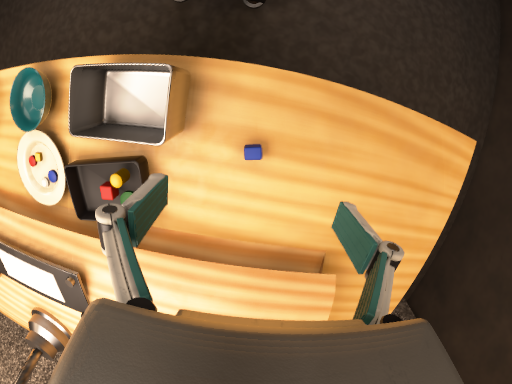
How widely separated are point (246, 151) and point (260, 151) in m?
0.02

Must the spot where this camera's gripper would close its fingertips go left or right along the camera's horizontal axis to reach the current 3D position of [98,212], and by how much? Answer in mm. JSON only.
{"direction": "left", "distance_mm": 79}

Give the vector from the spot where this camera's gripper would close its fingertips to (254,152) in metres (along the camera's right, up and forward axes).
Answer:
(-0.001, 0.062, 0.141)

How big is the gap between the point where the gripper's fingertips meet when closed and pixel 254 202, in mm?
197

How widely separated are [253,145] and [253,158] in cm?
1.9

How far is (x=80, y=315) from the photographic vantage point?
0.32 meters

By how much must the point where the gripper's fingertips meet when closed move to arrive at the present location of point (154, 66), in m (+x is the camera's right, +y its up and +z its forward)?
(-0.108, 0.146, 0.046)

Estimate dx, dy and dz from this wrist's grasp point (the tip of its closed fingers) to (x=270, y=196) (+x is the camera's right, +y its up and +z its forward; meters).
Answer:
(0.023, 0.003, 0.193)

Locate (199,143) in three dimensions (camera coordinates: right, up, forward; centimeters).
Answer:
(-8.0, 6.9, 32.9)

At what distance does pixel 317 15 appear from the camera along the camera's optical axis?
2.742 feet

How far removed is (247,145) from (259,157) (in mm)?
25

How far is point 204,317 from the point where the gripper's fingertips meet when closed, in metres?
0.12

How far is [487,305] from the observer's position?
2.744ft

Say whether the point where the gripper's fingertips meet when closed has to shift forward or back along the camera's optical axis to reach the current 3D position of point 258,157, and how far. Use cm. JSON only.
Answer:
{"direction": "forward", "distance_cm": 14.3}

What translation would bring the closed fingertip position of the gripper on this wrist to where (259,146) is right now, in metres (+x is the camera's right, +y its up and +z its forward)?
(0.006, 0.070, 0.142)

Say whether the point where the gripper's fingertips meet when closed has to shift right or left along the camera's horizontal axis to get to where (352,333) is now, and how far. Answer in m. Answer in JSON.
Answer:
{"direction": "right", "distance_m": 0.025}

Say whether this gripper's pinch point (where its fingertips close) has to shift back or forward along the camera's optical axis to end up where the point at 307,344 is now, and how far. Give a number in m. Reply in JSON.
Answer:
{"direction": "back", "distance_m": 0.127}

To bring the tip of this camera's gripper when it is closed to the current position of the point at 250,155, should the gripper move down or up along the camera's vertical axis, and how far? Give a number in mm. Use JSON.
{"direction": "up", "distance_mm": 58}

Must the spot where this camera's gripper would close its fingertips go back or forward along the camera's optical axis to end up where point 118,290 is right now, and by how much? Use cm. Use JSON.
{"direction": "back", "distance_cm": 9.8}

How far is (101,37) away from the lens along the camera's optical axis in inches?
32.35
